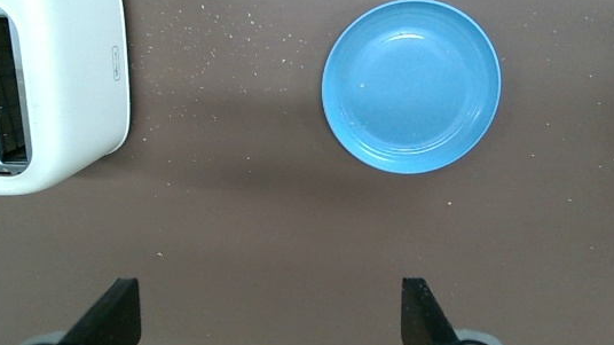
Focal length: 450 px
Query: Is the white toaster inside a full-height crop that spans from the image's left edge to the gripper? Answer in JSON.
Result: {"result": "yes"}
Query: In the camera's view, which direction should the gripper travel to get farther from the white toaster, left or right? Answer in JSON.
Result: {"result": "right"}
Query: If I push the blue plate at 411,86 from its left side, will it move toward the centre or away from the centre of the photo? Answer in JSON.
Result: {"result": "away from the centre"}
